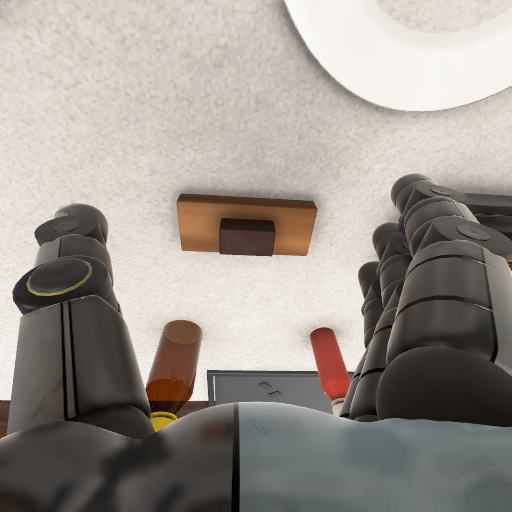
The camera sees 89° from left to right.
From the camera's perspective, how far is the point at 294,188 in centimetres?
24.8

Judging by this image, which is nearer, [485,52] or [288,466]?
[288,466]

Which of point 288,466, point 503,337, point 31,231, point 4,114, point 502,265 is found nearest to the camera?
point 288,466

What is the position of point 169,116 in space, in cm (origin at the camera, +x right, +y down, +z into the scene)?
(-6.9, -11.2, 20.9)

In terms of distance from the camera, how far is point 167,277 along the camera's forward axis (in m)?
0.31

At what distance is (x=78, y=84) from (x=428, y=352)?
0.26m

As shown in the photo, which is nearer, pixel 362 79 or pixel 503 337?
pixel 503 337

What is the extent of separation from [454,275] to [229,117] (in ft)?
0.66

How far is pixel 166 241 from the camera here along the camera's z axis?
27.8cm

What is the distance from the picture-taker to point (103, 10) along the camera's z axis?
17.1 cm

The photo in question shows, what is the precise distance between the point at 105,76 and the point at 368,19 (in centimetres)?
18.9

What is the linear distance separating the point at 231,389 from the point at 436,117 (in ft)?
1.55

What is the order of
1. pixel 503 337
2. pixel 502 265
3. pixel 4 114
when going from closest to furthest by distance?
pixel 503 337, pixel 502 265, pixel 4 114

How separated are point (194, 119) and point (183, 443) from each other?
8.95 inches

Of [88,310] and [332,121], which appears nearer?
[88,310]

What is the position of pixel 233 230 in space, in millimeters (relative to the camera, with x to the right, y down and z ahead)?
(-20, -22, 227)

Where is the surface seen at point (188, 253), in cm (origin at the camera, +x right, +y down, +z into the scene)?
(-7.5, -0.3, 28.8)

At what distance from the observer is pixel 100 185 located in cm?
24.0

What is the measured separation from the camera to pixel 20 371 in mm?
68

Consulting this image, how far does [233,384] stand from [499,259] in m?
0.45

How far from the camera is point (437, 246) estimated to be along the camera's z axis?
8.0 centimetres

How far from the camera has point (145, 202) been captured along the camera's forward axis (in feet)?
0.82

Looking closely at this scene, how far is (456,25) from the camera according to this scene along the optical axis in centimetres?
18.2
